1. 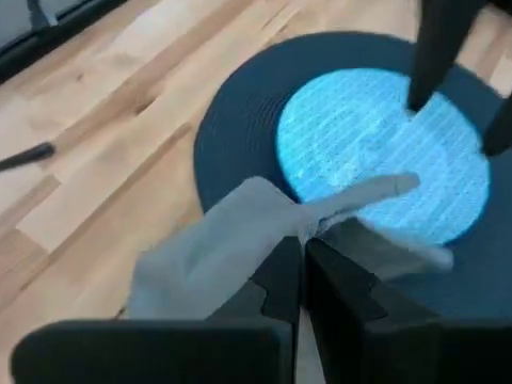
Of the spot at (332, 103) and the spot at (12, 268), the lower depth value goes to the spot at (12, 268).
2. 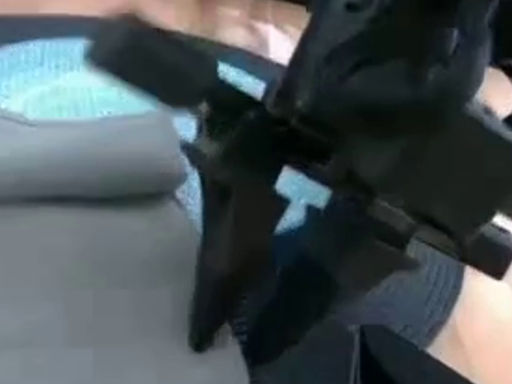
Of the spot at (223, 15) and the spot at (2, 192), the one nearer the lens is the spot at (2, 192).
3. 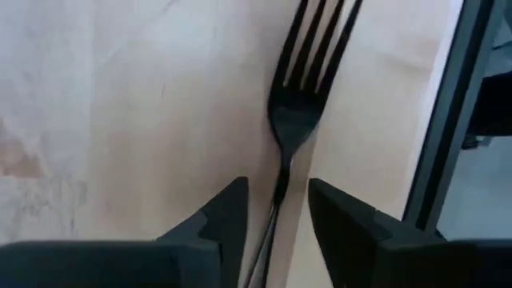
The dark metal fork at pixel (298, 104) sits 9 centimeters from the camera.
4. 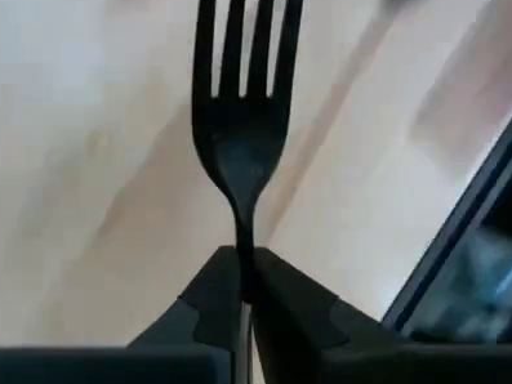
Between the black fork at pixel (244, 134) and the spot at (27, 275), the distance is 9 centimeters.
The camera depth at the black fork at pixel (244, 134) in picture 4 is 11 centimeters.
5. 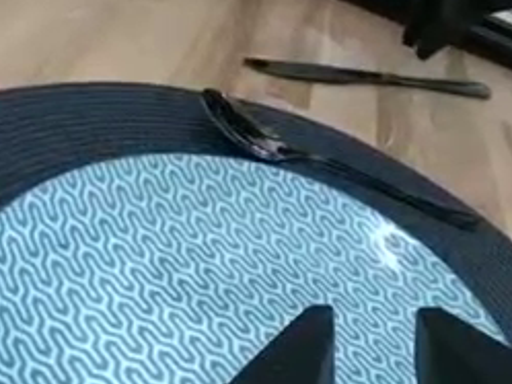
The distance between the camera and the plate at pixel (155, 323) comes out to 24 centimeters.
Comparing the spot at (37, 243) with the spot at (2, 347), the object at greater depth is the spot at (37, 243).
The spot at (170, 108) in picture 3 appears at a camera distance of 8 centimeters.
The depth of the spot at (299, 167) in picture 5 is 36 centimeters.
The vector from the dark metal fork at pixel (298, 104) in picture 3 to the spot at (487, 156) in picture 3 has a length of 8 centimeters.
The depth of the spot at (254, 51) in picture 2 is 53 centimeters.
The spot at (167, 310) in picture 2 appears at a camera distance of 25 centimeters.
